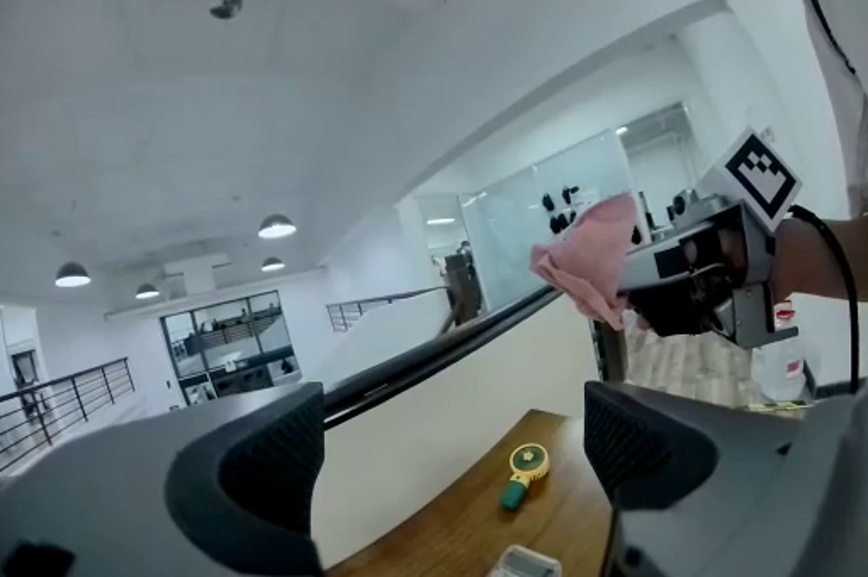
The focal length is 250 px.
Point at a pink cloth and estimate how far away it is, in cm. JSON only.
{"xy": [581, 263], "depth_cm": 17.7}
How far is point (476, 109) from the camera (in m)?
1.817
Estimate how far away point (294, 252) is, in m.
5.389
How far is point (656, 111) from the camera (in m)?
2.219
